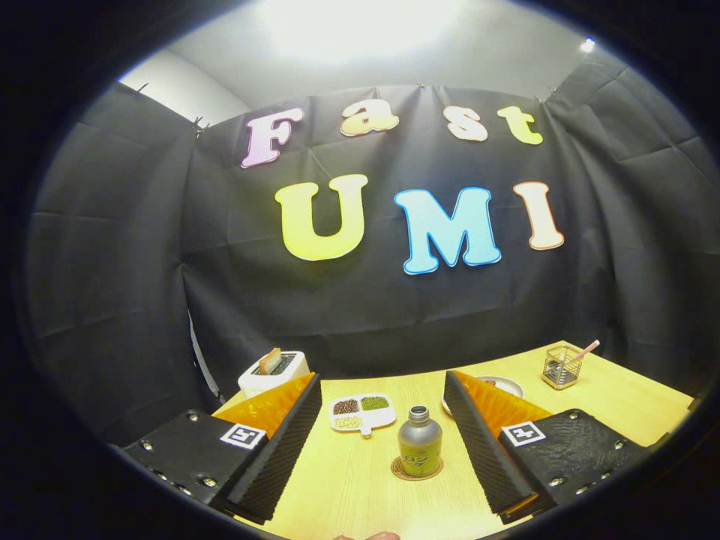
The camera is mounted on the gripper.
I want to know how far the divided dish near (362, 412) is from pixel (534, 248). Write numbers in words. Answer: Eighty-five centimetres.
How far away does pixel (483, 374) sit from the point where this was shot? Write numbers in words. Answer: Fifty-eight centimetres.
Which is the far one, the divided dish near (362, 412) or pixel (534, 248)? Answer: Pixel (534, 248).
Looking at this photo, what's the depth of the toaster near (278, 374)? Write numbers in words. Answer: Forty-seven centimetres.
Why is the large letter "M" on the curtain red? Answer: The letter "M" is not red; it is light blue.
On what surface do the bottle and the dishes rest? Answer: A light wooden table
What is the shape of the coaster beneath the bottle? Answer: Round
